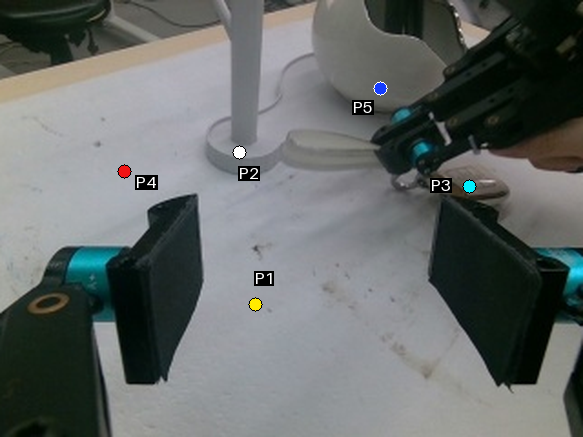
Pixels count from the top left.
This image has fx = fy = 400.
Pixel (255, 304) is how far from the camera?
8.9 inches

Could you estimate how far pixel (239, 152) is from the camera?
11.7 inches

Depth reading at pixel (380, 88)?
12.5 inches

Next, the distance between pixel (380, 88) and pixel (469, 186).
4.1 inches

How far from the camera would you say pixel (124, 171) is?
11.2 inches

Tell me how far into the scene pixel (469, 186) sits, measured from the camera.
12.0 inches

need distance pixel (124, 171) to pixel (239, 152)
3.3 inches

